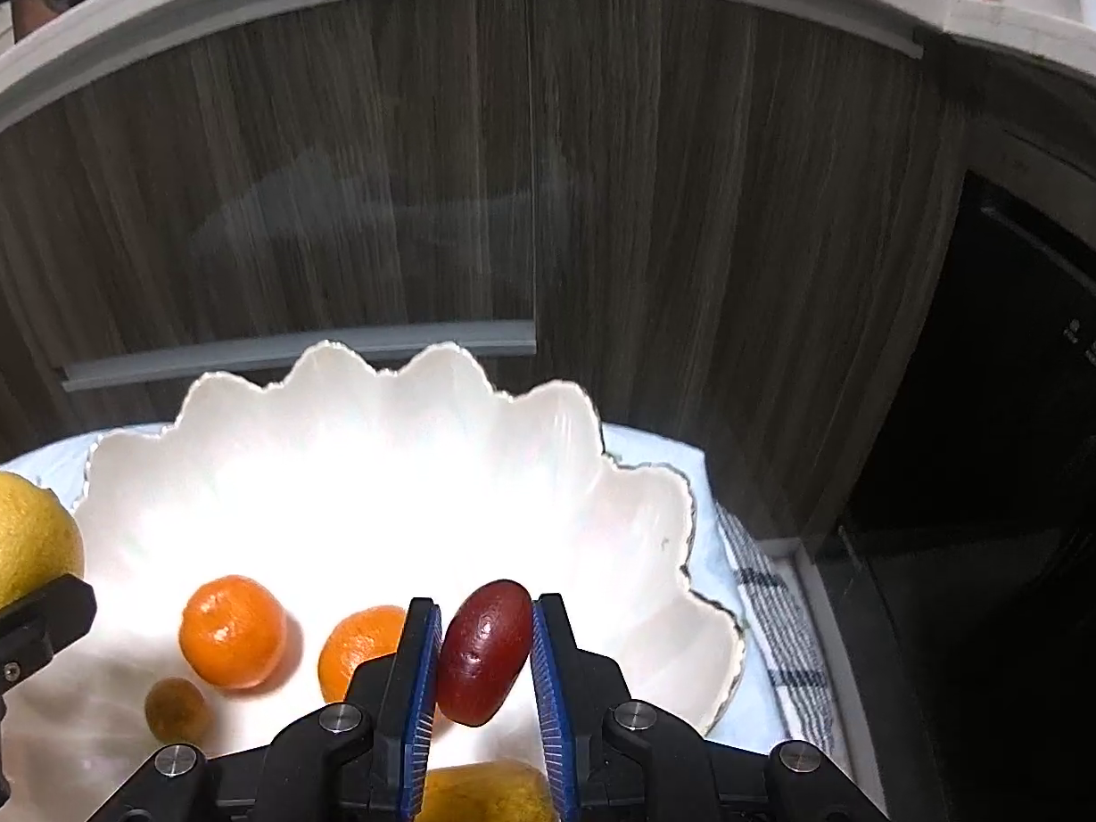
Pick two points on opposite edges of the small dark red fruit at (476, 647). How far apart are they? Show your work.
Actual span ≈ 1.8 cm
Endpoints: (446, 633), (521, 670)
Span in pixels = √((521 − 446)² + (670 − 633)²) = 84 px
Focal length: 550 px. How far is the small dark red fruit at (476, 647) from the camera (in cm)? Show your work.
Distance = focal length × actual span / span in pixels = 550 × 1.8 / 84 = 11.8 cm
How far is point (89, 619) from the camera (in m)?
0.121
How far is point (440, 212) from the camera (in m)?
0.428
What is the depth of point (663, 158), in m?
0.381
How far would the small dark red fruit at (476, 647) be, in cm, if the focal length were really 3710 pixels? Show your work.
Distance = focal length × actual span / span in pixels = 3710 × 1.8 / 84 = 79.5 cm
